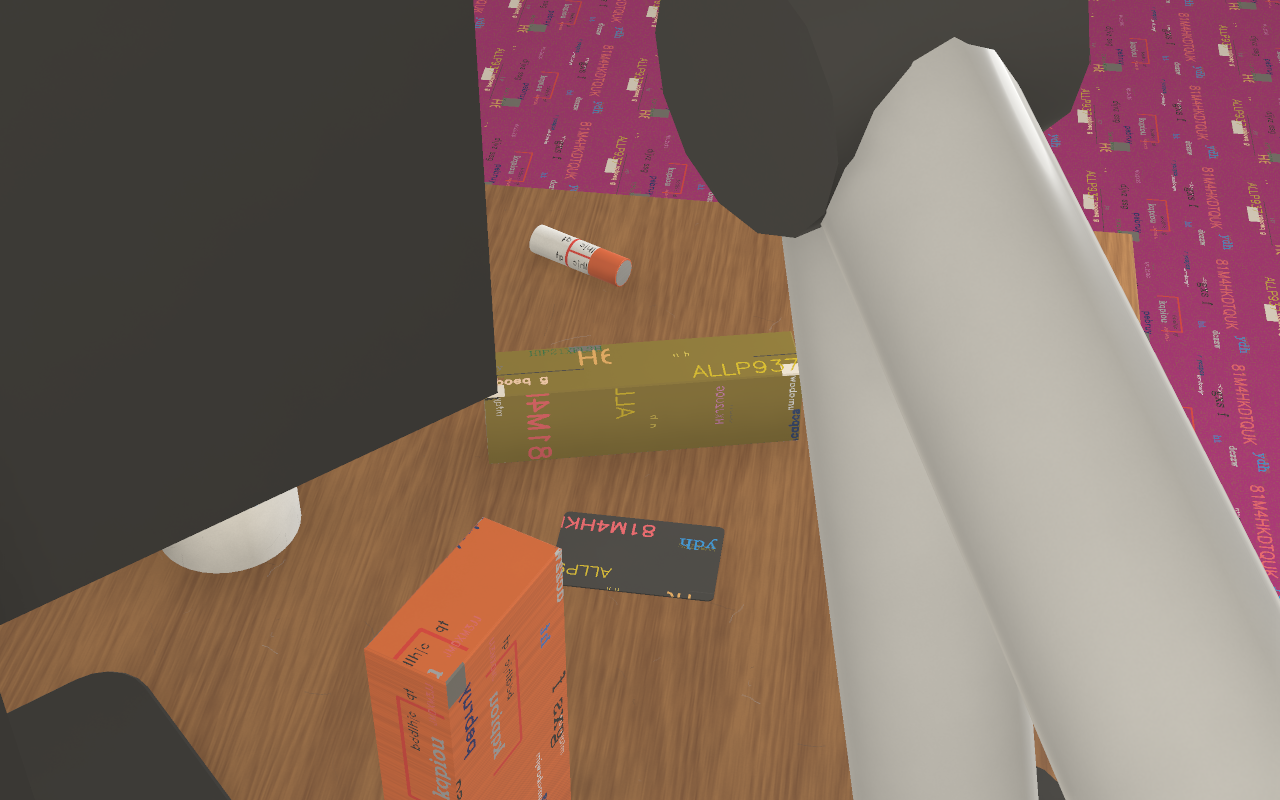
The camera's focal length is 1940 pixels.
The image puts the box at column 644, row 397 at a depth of 1047 mm.
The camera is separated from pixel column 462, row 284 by 829 mm.
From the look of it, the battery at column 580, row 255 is 1188 mm from the camera.
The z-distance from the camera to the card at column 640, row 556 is 1011 mm.
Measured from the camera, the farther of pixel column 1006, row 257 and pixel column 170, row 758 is pixel column 170, row 758.
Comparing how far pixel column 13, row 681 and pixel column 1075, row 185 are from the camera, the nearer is pixel column 13, row 681.
